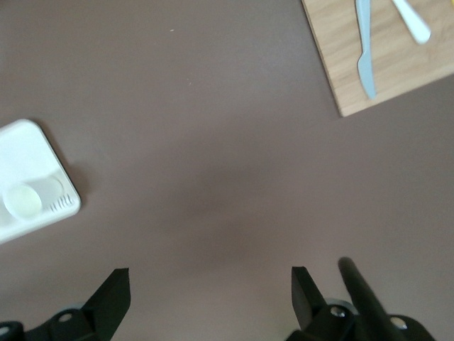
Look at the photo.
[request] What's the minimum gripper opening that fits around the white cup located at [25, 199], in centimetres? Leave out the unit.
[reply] 7.0
